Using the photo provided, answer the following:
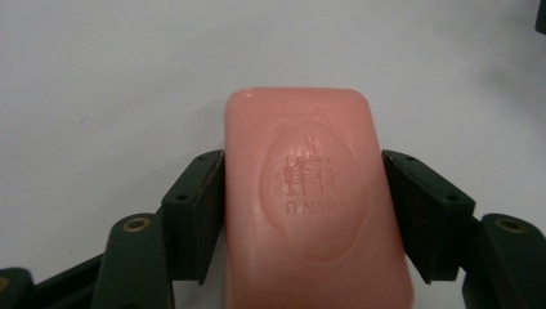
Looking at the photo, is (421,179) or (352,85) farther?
(352,85)

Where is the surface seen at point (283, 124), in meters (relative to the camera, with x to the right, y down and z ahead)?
(0.003, -0.009, 0.083)

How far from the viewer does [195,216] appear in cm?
6.6

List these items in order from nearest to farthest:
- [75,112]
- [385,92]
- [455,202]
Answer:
[455,202] → [75,112] → [385,92]

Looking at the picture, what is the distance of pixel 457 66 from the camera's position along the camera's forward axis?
5.88 inches

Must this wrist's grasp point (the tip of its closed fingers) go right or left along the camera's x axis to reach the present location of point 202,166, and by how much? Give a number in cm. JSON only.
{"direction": "left", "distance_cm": 3.0}

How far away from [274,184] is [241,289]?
0.027 metres

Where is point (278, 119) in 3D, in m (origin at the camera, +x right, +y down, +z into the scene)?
(0.002, -0.011, 0.083)

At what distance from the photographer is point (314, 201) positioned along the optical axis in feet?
0.245

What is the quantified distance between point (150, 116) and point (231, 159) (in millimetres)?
59

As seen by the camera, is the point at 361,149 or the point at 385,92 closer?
the point at 361,149

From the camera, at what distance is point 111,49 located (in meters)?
0.131

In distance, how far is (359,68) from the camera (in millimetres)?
141

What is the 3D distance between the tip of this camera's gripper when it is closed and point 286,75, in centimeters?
5.1

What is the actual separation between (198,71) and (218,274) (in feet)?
0.297

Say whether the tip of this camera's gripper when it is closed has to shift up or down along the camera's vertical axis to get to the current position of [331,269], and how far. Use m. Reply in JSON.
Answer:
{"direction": "down", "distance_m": 0.021}

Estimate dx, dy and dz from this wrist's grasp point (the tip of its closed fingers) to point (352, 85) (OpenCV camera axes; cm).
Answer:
(2.9, -4.1, 2.3)

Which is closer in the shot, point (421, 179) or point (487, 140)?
point (421, 179)

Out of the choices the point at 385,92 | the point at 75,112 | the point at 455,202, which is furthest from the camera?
the point at 385,92

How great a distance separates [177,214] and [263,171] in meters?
0.025

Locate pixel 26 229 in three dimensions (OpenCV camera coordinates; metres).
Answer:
(-0.087, 0.026, 0.097)

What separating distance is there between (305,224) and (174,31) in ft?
0.390

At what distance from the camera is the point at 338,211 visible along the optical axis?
7.4 cm

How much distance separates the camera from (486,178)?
0.407 feet

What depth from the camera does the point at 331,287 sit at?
0.068 meters

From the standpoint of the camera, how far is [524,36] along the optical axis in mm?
164

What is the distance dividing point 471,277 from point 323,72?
0.338ft
